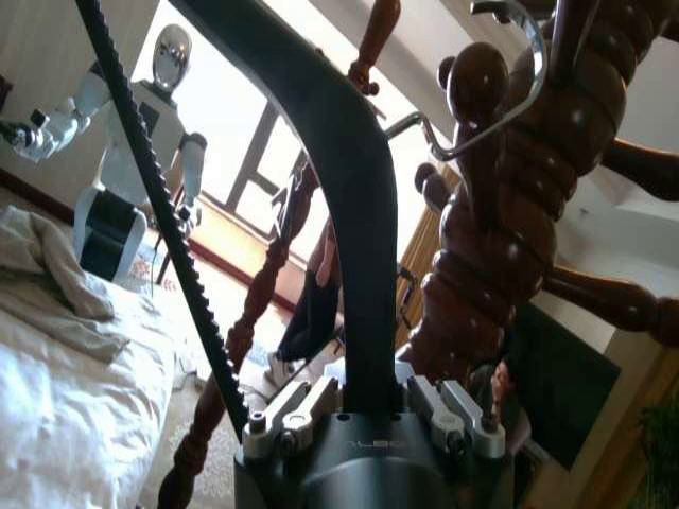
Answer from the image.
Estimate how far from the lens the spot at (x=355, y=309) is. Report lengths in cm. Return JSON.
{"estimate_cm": 16.9}
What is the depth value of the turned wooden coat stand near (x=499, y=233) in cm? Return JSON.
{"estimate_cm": 26.9}
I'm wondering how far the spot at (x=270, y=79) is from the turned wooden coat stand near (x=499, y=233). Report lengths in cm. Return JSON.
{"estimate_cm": 19.3}
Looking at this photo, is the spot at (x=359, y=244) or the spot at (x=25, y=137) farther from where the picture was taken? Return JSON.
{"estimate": "spot at (x=25, y=137)"}
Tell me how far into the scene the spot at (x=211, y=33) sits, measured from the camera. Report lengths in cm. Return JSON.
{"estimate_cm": 17.5}
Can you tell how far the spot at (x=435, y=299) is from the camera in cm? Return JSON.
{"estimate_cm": 29.5}
